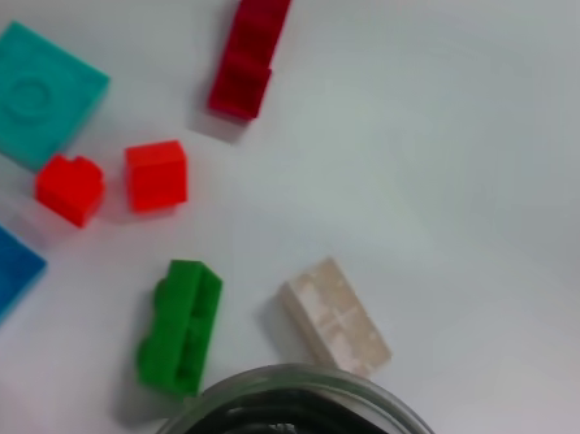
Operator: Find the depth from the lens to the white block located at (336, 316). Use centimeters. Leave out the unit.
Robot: 21.6
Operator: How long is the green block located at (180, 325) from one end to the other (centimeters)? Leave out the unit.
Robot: 3.4
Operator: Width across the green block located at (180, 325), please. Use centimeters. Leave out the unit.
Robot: 1.6
